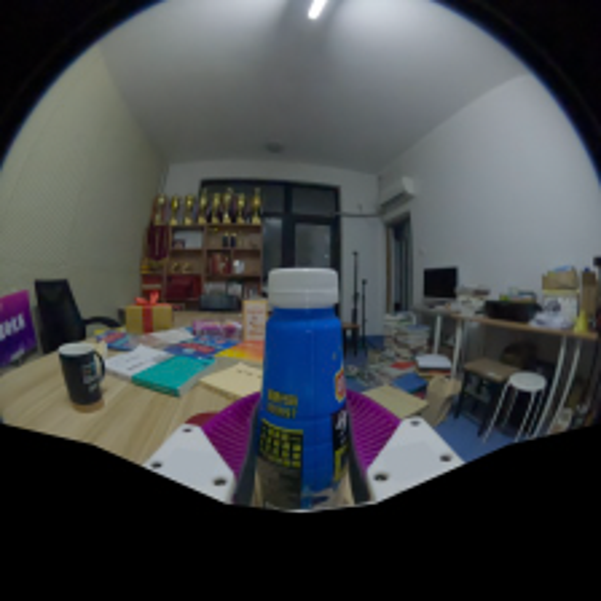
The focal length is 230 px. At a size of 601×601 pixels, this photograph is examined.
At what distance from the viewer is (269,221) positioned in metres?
3.514

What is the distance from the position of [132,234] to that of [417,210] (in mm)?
3917

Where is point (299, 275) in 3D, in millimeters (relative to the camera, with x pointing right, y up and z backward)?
(-1, 11, -103)

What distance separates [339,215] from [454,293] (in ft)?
7.555

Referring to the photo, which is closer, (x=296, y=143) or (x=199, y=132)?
(x=199, y=132)

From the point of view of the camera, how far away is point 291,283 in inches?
4.08

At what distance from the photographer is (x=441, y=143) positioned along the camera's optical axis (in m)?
1.983

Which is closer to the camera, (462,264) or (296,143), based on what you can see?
(462,264)

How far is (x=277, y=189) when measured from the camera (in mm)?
3502

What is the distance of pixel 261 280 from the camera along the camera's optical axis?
10.946ft

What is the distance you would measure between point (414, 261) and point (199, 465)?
342.4 centimetres

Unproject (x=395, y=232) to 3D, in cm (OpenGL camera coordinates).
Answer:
(161.8, 115.9, -371.1)

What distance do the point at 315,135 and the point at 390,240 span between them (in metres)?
2.153

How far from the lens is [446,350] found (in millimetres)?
2207

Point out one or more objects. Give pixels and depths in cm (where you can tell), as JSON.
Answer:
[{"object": "bench", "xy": [55, 409]}, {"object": "dark mug", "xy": [81, 374]}, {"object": "blue water bottle", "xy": [301, 390]}, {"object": "monitor", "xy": [441, 283], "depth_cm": 234.0}]

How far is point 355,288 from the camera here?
376.1 centimetres

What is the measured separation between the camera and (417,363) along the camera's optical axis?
1746 millimetres

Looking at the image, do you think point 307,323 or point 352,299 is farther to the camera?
point 352,299
